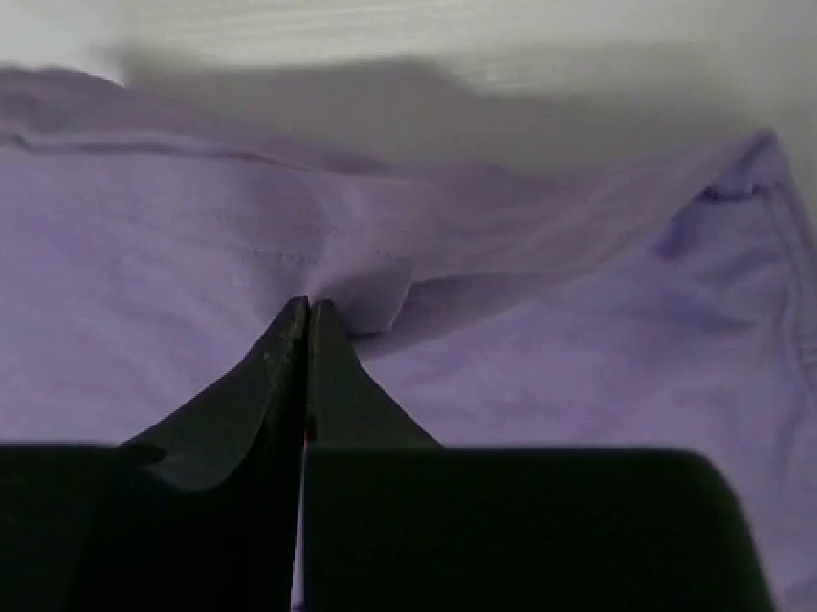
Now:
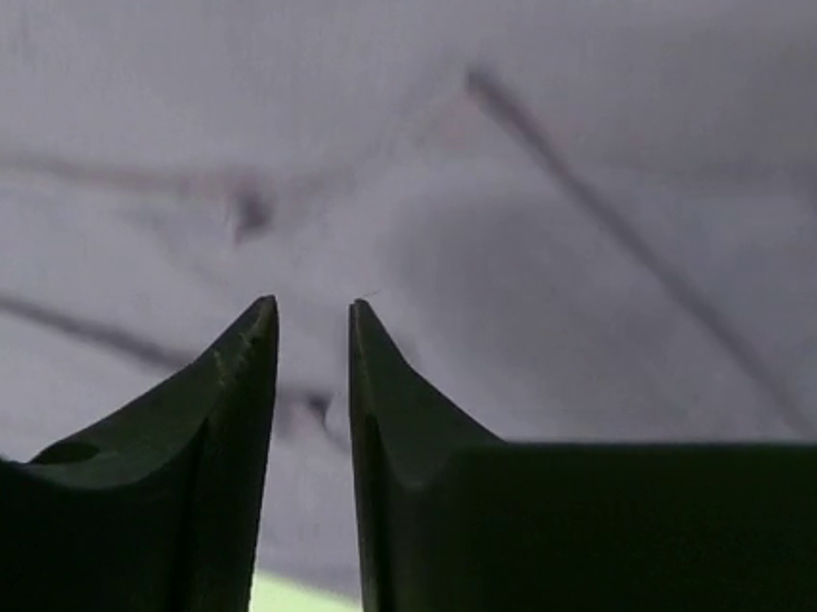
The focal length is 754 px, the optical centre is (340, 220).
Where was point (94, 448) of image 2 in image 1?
on the gripper
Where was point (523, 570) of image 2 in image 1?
on the gripper
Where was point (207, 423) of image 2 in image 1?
on the gripper
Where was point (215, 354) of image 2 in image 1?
on the gripper
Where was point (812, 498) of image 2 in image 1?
on the gripper
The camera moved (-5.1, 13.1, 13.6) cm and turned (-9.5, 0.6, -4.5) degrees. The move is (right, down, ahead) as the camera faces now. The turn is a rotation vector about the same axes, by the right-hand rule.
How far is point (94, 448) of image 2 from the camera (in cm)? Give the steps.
In image 1: it moves with the camera, so can't triangulate
Estimated depth ≈ 8.1 cm
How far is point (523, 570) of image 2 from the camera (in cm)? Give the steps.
In image 1: it moves with the camera, so can't triangulate
Estimated depth ≈ 3.5 cm
